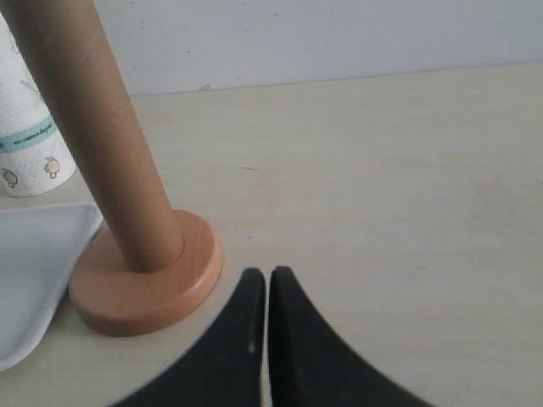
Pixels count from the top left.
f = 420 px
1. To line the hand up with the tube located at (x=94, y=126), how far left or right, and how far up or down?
left 0.105 metres; up 0.016 metres
